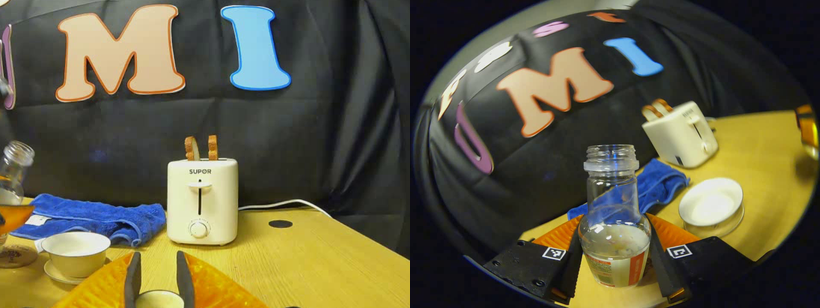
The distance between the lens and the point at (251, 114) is 607 mm.
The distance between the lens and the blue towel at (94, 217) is 425 mm.
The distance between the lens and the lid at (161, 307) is 97 mm.
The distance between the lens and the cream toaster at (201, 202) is 394 mm.
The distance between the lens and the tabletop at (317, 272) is 273 mm.
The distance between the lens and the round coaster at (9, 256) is 246 mm.
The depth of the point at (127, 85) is 591 mm.
